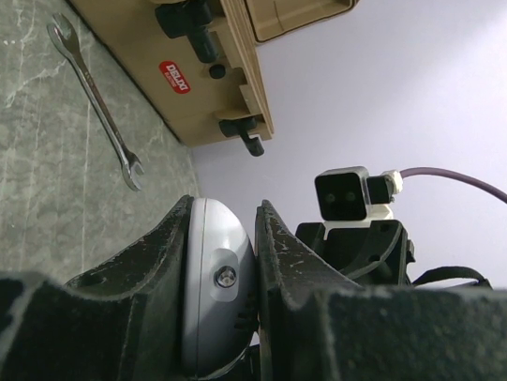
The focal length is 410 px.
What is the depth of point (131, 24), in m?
0.494
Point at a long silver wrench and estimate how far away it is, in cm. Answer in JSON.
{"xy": [61, 29], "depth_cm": 43.4}
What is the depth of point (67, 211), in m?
0.367
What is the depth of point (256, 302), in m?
0.106
